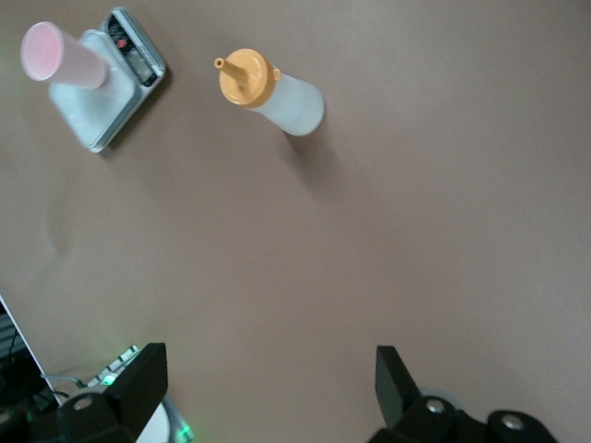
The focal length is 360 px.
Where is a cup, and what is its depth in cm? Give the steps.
Position in the image: (54, 57)
Edges: (48, 82), (77, 40)
Size in the image = sqrt((77 - 48)^2 + (82 - 40)^2) = 51 px
Physical size: about 7.2 cm
Depth = focal length * physical size / size in the image = 360 * 7.2 / 51 = 50.8 cm
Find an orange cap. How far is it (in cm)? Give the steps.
Position in the image: (249, 76)
Edges: (224, 59), (268, 98)
Size in the image = sqrt((268 - 224)^2 + (98 - 59)^2) = 59 px
Physical size: about 5.2 cm
Depth = focal length * physical size / size in the image = 360 * 5.2 / 59 = 31.7 cm
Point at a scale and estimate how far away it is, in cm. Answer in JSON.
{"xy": [97, 113], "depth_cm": 57.4}
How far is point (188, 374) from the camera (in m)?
0.605
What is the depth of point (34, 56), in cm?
49.8
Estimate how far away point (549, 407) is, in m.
0.416
